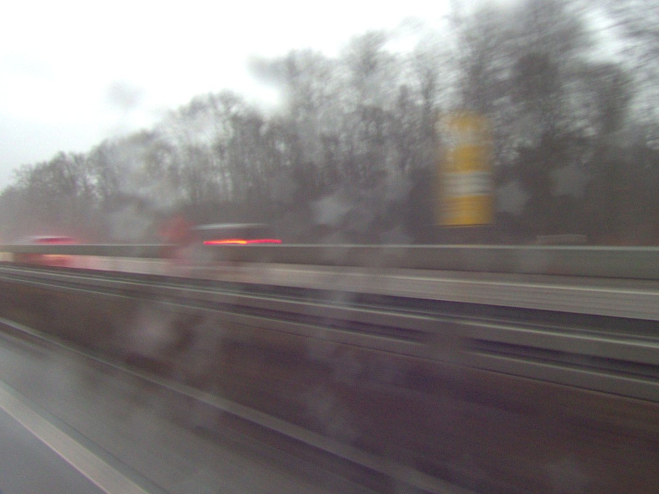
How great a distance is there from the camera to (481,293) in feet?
11.8

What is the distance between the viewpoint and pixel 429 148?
19.9 m

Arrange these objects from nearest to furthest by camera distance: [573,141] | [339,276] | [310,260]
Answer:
[339,276]
[310,260]
[573,141]

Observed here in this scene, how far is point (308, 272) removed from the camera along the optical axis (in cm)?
475

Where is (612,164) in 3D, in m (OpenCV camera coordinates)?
(30.28, -8.52, 50.68)

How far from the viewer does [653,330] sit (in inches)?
128

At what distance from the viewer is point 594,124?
31970mm

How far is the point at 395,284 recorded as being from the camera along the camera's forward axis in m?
4.20

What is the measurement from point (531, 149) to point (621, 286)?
36.6m

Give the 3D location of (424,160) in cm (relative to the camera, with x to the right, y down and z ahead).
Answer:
(394, -347, 2007)

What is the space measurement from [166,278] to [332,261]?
4372mm

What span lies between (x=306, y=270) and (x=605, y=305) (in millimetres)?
2620

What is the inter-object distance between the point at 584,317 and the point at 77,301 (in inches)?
417

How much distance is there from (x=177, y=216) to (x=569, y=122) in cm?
5335

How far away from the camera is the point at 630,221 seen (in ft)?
9.24

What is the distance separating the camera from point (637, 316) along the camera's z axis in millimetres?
3285

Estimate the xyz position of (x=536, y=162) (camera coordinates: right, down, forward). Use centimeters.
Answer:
(1603, -638, 3710)

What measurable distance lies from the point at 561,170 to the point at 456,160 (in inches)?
685

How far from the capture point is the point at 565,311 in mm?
3580

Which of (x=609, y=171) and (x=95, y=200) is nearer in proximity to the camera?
(x=95, y=200)

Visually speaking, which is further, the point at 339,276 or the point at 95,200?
the point at 339,276

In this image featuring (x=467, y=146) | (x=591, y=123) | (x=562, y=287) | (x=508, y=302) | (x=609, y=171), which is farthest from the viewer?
(x=609, y=171)
